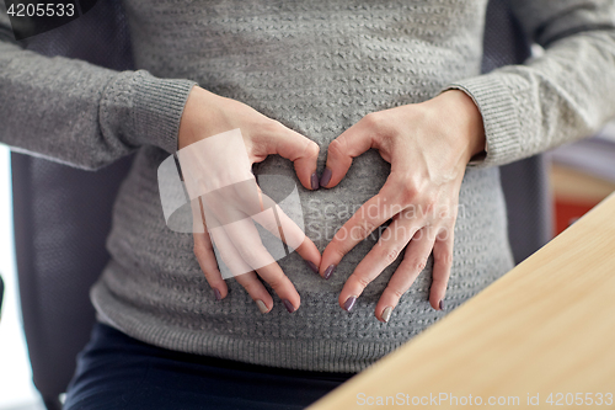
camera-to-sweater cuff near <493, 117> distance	46.5 cm.
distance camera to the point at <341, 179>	45.1 cm.
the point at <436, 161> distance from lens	44.6 cm.
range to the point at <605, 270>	33.4 cm.
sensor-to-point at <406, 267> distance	44.5 cm.
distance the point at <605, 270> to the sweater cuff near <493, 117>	17.0 cm.
